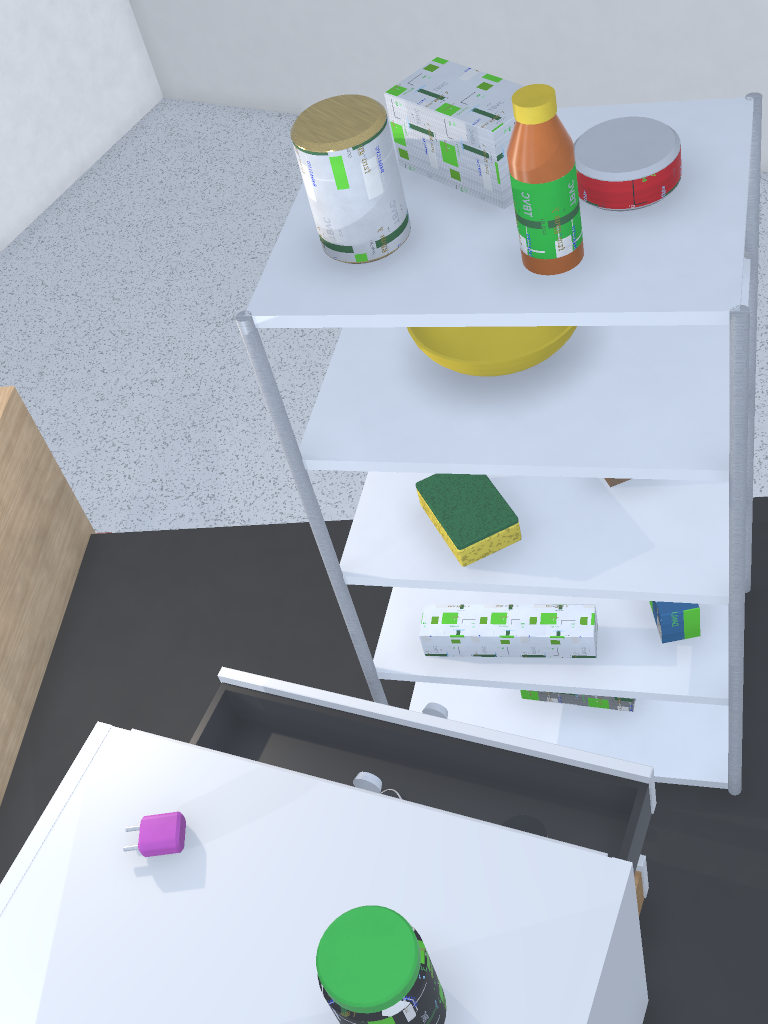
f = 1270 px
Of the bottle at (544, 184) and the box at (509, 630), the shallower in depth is the bottle.
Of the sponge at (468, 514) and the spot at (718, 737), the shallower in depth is the sponge at (468, 514).
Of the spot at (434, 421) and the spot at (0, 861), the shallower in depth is the spot at (434, 421).
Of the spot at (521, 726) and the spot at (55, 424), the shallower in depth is the spot at (521, 726).
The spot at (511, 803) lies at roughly 1.28 meters from the camera.
